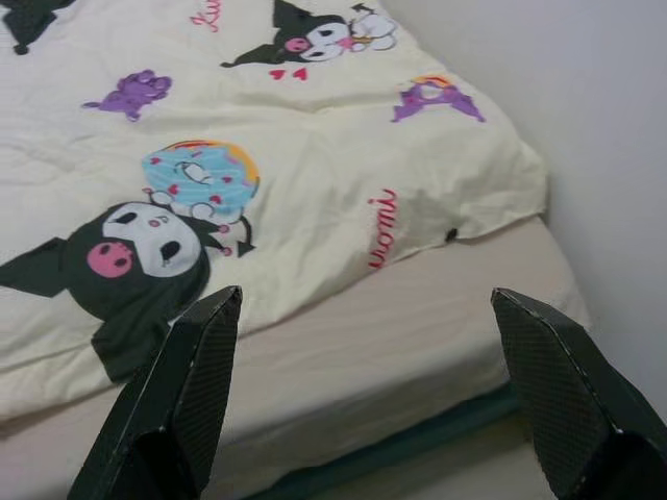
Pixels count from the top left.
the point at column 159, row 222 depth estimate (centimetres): 45
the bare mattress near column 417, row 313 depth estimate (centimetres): 47
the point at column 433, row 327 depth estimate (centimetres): 46
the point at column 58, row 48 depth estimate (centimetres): 61
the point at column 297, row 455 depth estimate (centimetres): 46
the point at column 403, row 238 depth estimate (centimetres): 50
